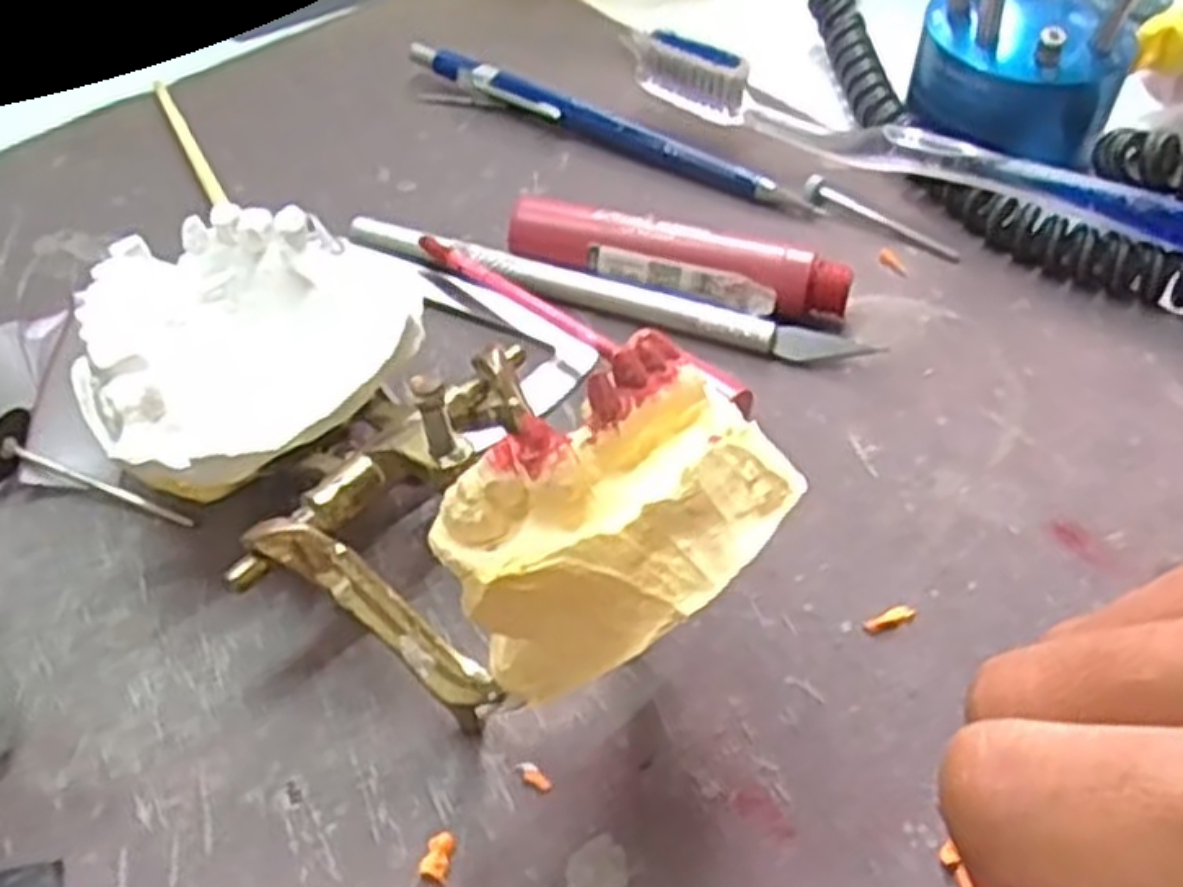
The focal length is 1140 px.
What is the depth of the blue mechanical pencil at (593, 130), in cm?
33.7
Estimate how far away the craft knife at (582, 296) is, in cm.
28.8
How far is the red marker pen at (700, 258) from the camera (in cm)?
29.0
